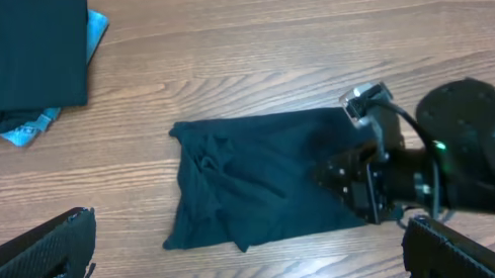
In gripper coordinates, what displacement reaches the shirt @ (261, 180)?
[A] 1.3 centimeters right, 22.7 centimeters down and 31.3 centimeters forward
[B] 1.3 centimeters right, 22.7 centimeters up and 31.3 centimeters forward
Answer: [A]
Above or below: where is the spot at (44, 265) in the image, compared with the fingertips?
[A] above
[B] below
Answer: [B]
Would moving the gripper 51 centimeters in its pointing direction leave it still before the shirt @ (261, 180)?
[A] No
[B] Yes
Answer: [A]
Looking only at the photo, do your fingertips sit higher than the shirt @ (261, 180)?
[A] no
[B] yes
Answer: [A]
